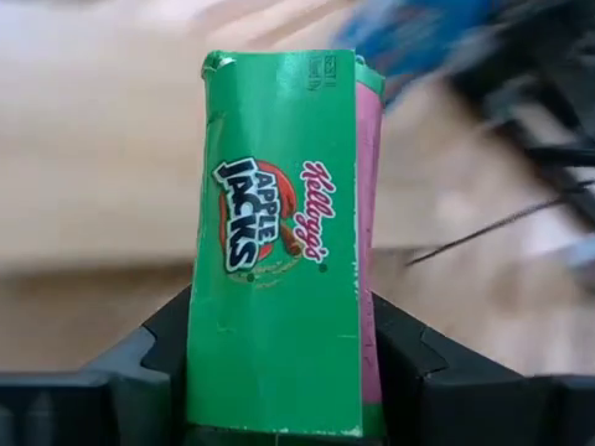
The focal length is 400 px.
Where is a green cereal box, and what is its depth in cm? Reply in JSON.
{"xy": [284, 378], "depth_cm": 6.1}
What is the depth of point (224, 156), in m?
0.072
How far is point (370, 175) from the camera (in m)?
0.070
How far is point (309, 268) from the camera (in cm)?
6.5
